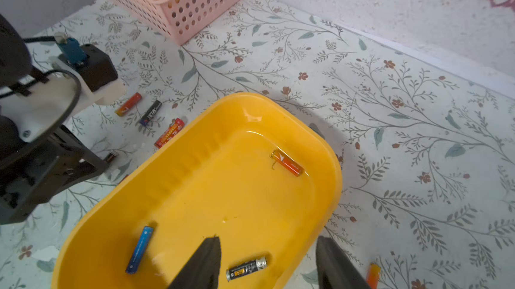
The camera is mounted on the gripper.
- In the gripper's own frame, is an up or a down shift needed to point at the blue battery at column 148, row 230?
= down
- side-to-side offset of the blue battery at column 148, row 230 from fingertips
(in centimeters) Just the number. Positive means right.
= -13.6
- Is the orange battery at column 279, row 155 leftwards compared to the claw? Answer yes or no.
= No
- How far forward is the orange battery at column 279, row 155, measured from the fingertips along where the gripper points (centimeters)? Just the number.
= 16.0
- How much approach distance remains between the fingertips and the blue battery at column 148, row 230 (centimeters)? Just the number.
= 9.3
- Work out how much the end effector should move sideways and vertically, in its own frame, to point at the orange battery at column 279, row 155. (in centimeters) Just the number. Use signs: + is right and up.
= [1.3, -4.9]
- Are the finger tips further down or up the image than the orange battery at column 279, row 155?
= Down
